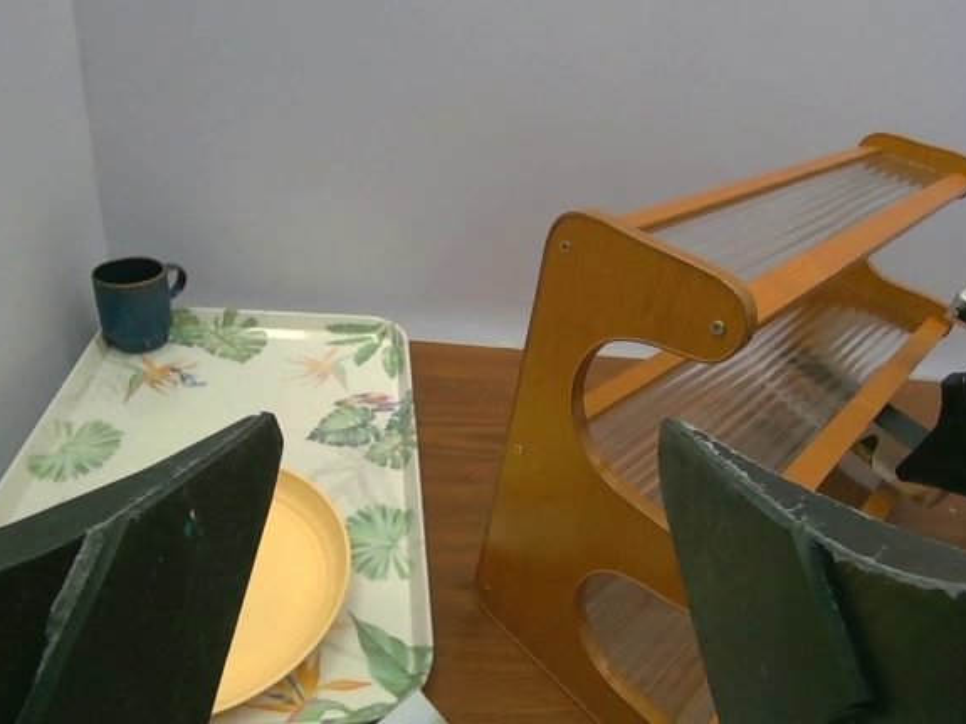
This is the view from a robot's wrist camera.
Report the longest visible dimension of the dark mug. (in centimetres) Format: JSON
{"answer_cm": 9.3}
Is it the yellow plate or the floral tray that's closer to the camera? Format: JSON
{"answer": "yellow plate"}
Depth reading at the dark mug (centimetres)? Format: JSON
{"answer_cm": 60.4}
